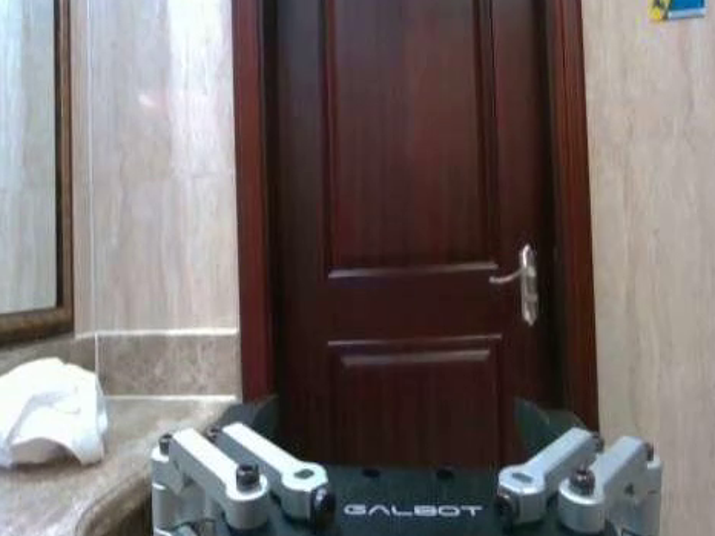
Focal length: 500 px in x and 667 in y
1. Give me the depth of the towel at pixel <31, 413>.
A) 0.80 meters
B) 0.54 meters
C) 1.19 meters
A) 0.80 meters
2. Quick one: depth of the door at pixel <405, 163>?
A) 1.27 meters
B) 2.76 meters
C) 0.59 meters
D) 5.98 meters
A) 1.27 meters
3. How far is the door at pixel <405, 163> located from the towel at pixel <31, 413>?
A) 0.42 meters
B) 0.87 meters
B) 0.87 meters
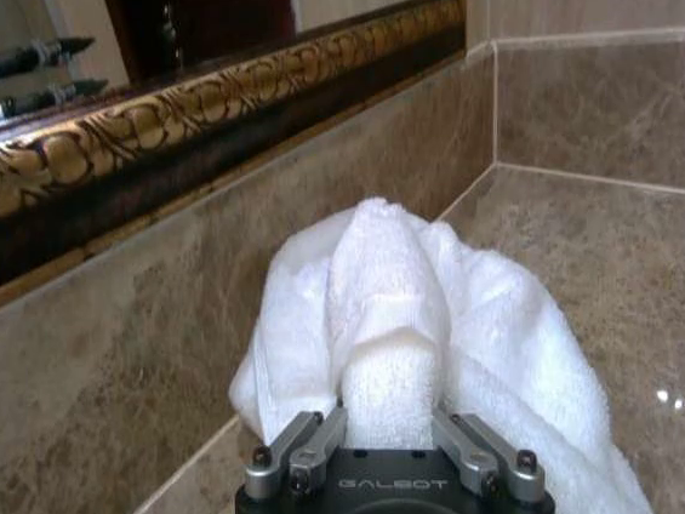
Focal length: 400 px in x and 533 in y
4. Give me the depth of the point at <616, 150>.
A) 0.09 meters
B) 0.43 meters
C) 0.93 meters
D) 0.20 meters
B) 0.43 meters
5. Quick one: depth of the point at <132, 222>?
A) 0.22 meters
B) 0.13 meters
A) 0.22 meters
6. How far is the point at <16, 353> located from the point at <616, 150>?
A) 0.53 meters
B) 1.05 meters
A) 0.53 meters
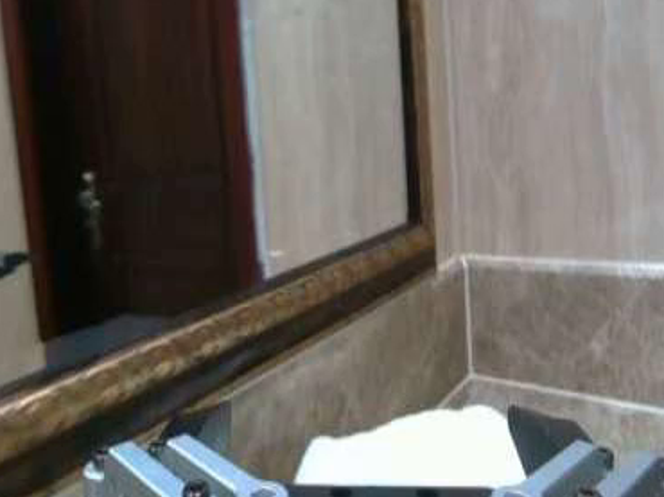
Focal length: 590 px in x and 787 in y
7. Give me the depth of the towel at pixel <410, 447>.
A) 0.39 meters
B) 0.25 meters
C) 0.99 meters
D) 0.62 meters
A) 0.39 meters
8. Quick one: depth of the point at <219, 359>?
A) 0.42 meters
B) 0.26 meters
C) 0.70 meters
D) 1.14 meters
A) 0.42 meters
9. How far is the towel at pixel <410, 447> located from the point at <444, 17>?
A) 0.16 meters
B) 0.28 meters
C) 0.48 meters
C) 0.48 meters
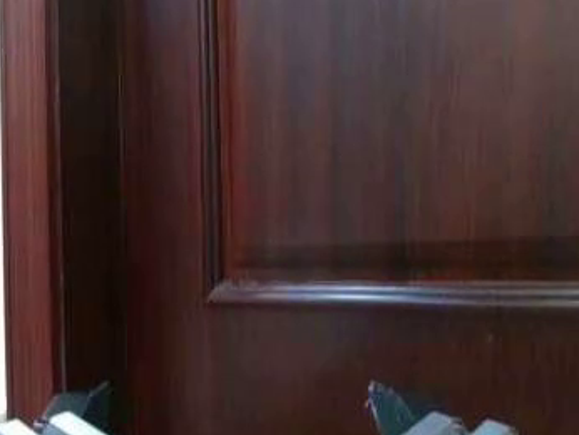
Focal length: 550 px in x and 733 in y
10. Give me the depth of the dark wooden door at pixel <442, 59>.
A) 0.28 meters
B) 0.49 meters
B) 0.49 meters
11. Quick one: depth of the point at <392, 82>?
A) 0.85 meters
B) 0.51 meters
B) 0.51 meters
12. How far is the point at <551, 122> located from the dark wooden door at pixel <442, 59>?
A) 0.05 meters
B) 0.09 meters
B) 0.09 meters
